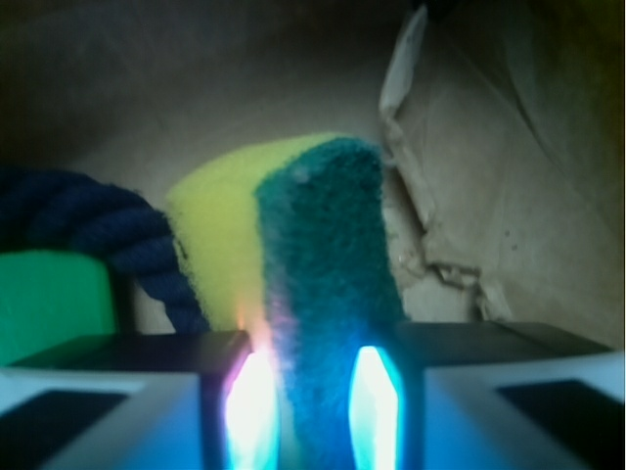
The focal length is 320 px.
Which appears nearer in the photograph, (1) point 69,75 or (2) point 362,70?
(1) point 69,75

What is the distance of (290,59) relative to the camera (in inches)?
3.97

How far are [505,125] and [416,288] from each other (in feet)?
0.19

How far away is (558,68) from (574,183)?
0.03 m

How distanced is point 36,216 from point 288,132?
0.229ft

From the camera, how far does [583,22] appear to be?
2.99 inches

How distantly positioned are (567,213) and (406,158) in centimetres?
5.2

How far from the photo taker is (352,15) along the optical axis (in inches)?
3.97

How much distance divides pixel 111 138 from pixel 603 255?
0.473 feet

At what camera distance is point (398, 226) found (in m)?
0.09

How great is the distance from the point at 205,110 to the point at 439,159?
7.0 centimetres

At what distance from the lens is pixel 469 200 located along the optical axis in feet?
0.28

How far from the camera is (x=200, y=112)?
0.320ft

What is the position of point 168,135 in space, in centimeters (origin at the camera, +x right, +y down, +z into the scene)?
(-3.9, -3.1, 9.6)

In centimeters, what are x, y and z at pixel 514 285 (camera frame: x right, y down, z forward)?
(5.6, 1.2, 8.0)

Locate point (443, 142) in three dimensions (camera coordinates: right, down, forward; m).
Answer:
(0.041, -0.027, 0.089)

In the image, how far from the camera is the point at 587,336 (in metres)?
0.07

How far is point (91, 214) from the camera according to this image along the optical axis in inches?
3.09

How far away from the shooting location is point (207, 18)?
3.47 inches
